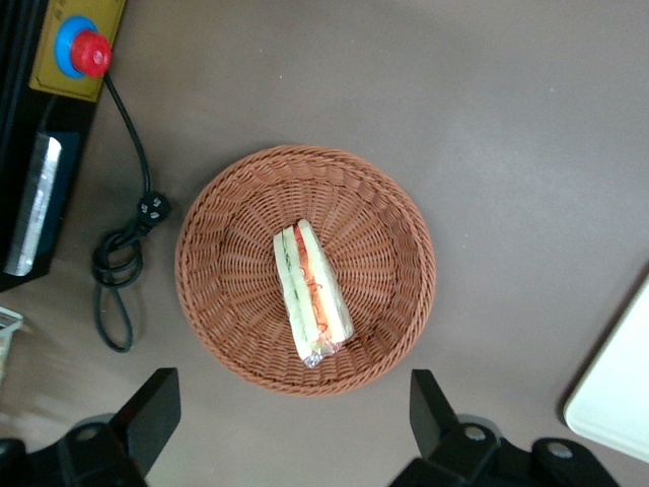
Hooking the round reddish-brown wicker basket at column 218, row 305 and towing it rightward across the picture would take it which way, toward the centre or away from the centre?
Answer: toward the centre
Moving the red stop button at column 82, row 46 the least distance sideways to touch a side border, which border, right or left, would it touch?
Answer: left
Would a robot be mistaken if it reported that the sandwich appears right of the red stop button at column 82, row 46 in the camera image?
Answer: no
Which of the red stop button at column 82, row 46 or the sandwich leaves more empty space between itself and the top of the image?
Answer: the sandwich
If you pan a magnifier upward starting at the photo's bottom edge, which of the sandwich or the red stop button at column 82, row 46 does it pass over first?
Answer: the sandwich
